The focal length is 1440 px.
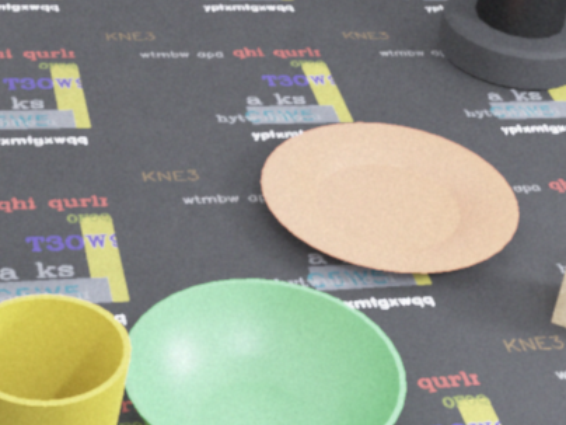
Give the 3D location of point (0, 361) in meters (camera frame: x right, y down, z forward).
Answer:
(-0.135, 0.071, 0.696)

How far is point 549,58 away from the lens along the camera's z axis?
44.30 inches

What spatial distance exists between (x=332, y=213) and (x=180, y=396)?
215 millimetres

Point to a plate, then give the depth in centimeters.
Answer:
[390,197], 99.0 centimeters

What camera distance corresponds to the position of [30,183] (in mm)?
962

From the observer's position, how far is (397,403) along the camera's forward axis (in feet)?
2.497

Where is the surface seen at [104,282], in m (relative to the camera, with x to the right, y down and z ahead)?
(-0.109, 0.043, 0.885)

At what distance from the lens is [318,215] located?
95.9 centimetres

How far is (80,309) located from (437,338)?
268 mm

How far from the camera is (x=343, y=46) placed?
1167 mm

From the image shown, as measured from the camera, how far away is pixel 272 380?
82.3cm

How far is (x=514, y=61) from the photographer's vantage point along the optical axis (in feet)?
3.689

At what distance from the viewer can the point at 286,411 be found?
2.636 ft
